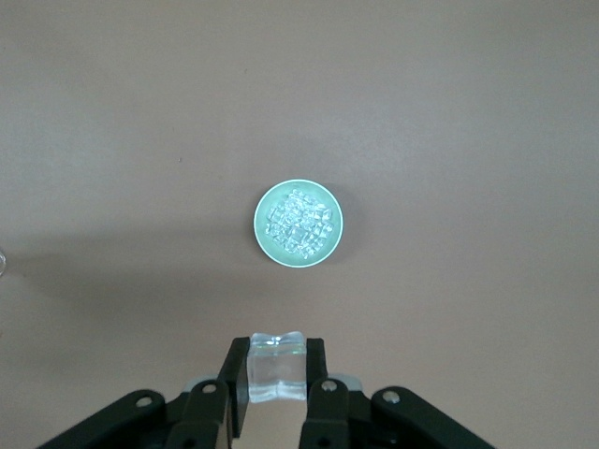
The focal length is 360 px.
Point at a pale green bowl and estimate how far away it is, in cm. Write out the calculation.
Pixel: (277, 194)
Opposite edges: (254, 223), (343, 223)
Span in the image = 343 − 254 = 89 px
True span ≈ 13.8 cm
Distance = focal length × true span ÷ span in the image = 360 × 13.8 ÷ 89 = 55.8 cm
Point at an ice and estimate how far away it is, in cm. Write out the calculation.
Pixel: (275, 355)
Opposite edges: (276, 336), (278, 399)
Span in the image = √((278 − 276)² + (399 − 336)²) = 63 px
True span ≈ 2.5 cm
Distance = focal length × true span ÷ span in the image = 360 × 2.5 ÷ 63 = 14.3 cm
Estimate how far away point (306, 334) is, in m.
0.62
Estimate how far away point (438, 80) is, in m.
0.57
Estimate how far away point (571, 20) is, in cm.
55.6
